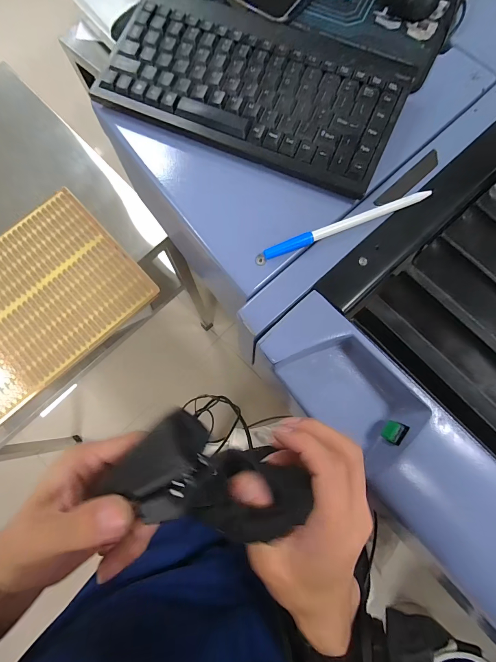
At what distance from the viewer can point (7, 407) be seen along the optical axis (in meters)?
0.53

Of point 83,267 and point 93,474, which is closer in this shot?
point 93,474

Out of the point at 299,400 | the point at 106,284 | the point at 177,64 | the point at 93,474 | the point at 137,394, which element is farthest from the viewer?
the point at 137,394

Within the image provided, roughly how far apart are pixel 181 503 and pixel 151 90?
1.227 feet

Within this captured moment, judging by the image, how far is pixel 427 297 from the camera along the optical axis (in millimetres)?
296

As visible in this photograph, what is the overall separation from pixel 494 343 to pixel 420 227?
131mm

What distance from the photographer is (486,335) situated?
0.30 m

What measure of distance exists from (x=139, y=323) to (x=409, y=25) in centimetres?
70.6

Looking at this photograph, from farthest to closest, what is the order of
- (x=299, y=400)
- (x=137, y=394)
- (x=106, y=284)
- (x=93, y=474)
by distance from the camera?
(x=137, y=394), (x=106, y=284), (x=299, y=400), (x=93, y=474)

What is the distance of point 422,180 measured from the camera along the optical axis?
1.047 ft

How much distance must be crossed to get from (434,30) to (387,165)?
0.18 m

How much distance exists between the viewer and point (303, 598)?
0.626 feet

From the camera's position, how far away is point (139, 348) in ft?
3.95

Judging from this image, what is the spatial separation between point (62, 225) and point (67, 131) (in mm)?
274

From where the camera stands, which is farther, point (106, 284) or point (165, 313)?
point (165, 313)

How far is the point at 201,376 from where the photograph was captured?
1254 mm

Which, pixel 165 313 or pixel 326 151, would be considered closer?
pixel 326 151

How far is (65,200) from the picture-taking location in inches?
25.17

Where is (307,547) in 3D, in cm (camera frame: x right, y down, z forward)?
(3.7, 13.6, 18.4)

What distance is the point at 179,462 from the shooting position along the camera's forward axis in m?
0.15

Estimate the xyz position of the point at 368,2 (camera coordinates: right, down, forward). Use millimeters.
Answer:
(134, -363, 379)

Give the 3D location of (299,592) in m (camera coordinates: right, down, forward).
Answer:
(0.033, 0.171, 0.190)

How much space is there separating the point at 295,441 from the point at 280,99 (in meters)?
0.32
